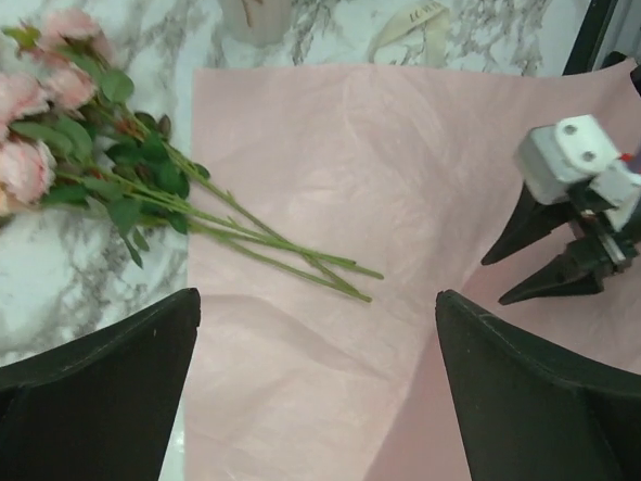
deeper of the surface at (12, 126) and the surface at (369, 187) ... the surface at (369, 187)
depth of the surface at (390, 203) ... 50.8 centimetres
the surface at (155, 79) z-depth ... 51.0 centimetres
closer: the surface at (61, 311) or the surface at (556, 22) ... the surface at (61, 311)
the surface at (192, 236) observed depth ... 48.5 centimetres
